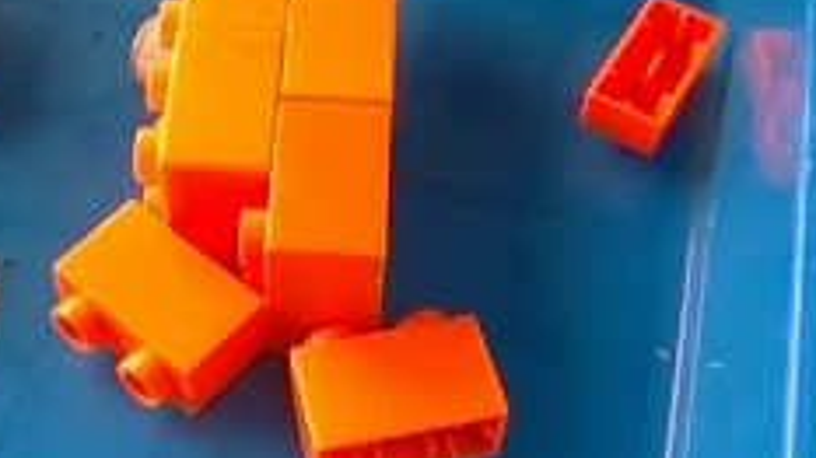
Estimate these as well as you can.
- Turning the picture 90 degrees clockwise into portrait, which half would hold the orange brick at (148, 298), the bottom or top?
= top
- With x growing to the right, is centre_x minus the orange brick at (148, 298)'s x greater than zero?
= yes
